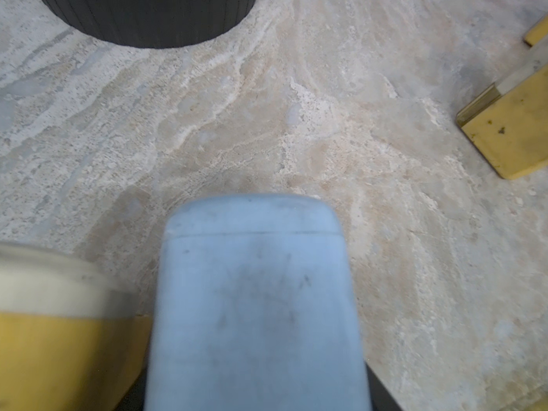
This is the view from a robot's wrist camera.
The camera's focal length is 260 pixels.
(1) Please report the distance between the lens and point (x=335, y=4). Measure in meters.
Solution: 0.241 meters.
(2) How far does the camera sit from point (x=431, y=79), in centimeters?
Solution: 23.1 centimeters.
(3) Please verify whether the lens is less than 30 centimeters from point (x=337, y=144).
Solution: Yes.
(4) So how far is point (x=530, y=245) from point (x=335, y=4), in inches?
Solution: 9.3 inches.
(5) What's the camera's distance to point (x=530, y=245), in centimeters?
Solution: 19.2 centimeters.
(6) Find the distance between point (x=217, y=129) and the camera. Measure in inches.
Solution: 6.8 inches.
